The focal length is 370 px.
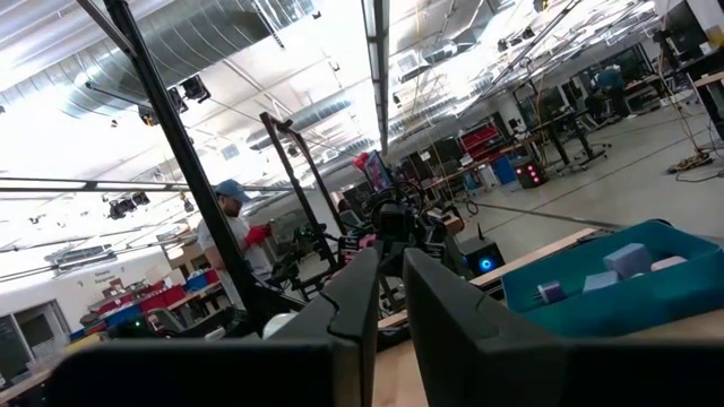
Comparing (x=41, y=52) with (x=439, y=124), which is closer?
(x=41, y=52)

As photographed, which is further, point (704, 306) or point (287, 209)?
point (287, 209)

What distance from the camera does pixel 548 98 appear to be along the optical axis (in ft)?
18.27

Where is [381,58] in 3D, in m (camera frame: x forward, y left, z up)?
(3.444, -0.201, 1.343)

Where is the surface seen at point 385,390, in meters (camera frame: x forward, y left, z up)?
(0.600, -0.041, -0.311)

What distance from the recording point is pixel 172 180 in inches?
184.04

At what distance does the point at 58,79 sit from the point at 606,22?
6347 mm

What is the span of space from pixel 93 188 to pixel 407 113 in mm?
4012

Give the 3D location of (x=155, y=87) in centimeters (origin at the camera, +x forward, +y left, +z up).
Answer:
(79.5, 44.6, 24.7)

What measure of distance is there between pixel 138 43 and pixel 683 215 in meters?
3.45

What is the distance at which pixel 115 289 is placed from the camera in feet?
15.66

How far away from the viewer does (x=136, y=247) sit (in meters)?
5.00

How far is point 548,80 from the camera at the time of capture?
550.6cm

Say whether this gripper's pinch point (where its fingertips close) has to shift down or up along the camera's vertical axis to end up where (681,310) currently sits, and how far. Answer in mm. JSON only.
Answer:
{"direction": "down", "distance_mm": 111}

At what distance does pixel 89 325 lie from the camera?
3840 millimetres

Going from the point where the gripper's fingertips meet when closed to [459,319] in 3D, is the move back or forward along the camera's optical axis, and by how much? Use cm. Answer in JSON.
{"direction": "back", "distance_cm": 4.4}

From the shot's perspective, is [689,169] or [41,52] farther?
[689,169]

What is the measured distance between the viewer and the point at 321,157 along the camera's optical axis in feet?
17.33

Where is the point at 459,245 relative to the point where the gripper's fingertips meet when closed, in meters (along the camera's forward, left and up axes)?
(2.737, -0.759, -0.327)

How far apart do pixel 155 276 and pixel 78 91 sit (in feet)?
10.64

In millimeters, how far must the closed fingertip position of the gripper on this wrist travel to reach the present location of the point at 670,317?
499

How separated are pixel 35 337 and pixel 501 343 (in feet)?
19.03

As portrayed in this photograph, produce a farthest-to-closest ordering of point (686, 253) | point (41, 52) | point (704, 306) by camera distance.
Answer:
1. point (41, 52)
2. point (686, 253)
3. point (704, 306)

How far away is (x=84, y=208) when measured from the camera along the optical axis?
4.75 m

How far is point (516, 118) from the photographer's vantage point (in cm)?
562.0

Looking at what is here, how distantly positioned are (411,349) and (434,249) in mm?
220

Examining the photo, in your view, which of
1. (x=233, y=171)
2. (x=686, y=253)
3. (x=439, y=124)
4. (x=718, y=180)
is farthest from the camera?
(x=439, y=124)
